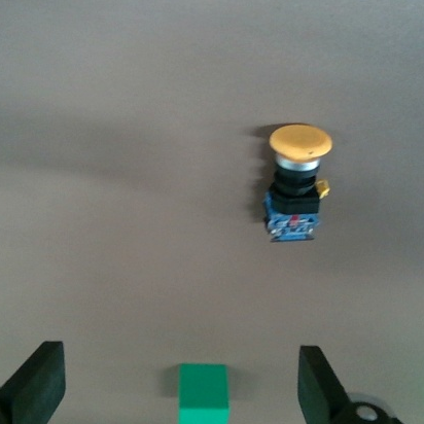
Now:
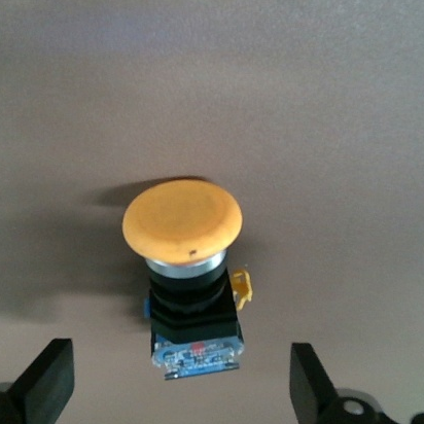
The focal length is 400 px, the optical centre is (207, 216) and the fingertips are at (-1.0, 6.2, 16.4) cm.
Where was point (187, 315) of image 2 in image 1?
[292, 196]
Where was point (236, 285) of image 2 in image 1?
[319, 187]
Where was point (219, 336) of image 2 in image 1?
[307, 212]
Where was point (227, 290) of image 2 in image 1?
[314, 188]
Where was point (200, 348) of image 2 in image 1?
[295, 220]
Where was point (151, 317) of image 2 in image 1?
[270, 199]
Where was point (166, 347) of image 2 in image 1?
[277, 217]
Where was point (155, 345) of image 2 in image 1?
[271, 216]
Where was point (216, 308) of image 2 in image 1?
[308, 194]
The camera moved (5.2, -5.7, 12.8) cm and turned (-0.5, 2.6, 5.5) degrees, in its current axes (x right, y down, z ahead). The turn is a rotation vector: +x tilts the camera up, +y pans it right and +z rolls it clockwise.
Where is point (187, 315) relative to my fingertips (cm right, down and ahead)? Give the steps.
Match in image 1: (292, 196)
Lens distortion: small
With the camera's turn undone = (292, 196) rotated by (0.5, -2.6, -5.5) degrees = (271, 186)
Parallax in y = 186 - 315 = -129 px
Pixels from centre = 186 - 216 = -30 px
Depth = (focal length * move down - pixels from centre * move ahead) / parallax = (400 * (-5.7) - (-30) * 12.8) / (-129) = (-2280 - (-384)) / (-129) = -1896 / (-129) = 14.7 cm
Right of the camera = (x - centre x) * depth / focal length = (187 - 207) * 14.7 / 400 = -0.7 cm
Down from the camera = (y - centre y) * depth / focal length = (315 - 216) * 14.7 / 400 = 3.6 cm
From the fingertips = (right, down, depth) - fingertips = (-0.7, 3.6, 14.7) - (-1.0, 6.2, 16.4) = (0.3, -2.6, -1.7) cm
If I closed now, would that point be between the fingertips? no
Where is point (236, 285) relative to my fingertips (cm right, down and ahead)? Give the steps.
Match in image 1: (319, 187)
Lens distortion: small
With the camera's turn undone = (319, 187) rotated by (0.5, -2.6, -5.5) degrees = (296, 174)
Parallax in y = 174 - 285 = -111 px
Pixels from centre = 174 - 216 = -42 px
Depth = (focal length * move down - pixels from centre * move ahead) / parallax = (400 * (-5.7) - (-42) * 12.8) / (-111) = (-2280 - (-537.6)) / (-111) = -1742.4 / (-111) = 15.7 cm
Right of the camera = (x - centre x) * depth / focal length = (236 - 207) * 15.7 / 400 = 1.1 cm
Down from the camera = (y - centre y) * depth / focal length = (285 - 216) * 15.7 / 400 = 2.7 cm
From the fingertips = (right, down, depth) - fingertips = (1.1, 2.7, 15.7) - (-1.0, 6.2, 16.4) = (2.1, -3.5, -0.7) cm
If I closed now, would that point be between the fingertips? no
